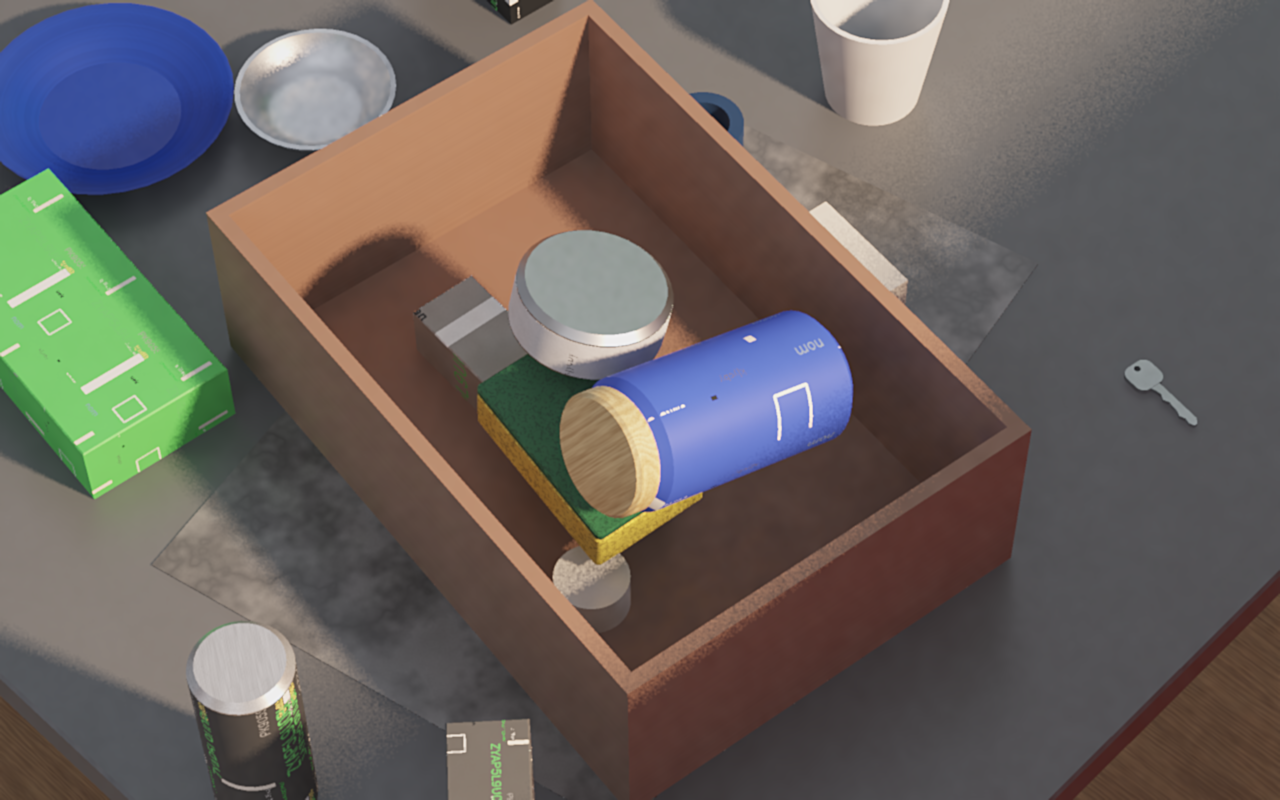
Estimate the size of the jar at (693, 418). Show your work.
Actual size ≈ 15.7 cm
Edge pixels: (567, 469), (845, 358)
Size in the image = √((845 - 567)² + (469 - 358)²) = 299 px
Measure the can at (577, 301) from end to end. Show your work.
Actual size ≈ 8.4 cm
Edge pixels: (513, 286), (667, 324)
Size in the image = √((667 - 513)² + (324 - 286)²) = 159 px
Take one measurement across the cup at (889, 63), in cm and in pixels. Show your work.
Actual size ≈ 6.4 cm
Edge pixels: (820, 63), (929, 63)
Size in the image = 929 - 820 = 109 px
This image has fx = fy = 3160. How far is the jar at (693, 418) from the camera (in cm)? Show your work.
Distance = focal length · actual size / size in the image = 3160 · 15.7 / 299 = 165.9 cm
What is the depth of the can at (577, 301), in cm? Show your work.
Distance = focal length · actual size / size in the image = 3160 · 8.4 / 159 = 166.9 cm
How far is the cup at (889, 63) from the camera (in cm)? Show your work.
Distance = focal length · actual size / size in the image = 3160 · 6.4 / 109 = 185.5 cm
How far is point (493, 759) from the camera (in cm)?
145.4
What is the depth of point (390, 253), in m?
1.832
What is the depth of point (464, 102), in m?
1.778
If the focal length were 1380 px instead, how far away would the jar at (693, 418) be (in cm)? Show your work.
Distance = focal length · actual size / size in the image = 1380 · 15.7 / 299 = 72.5 cm
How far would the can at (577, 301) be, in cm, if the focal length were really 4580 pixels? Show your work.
Distance = focal length · actual size / size in the image = 4580 · 8.4 / 159 = 242.0 cm
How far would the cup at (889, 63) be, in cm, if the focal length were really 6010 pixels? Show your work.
Distance = focal length · actual size / size in the image = 6010 · 6.4 / 109 = 352.9 cm
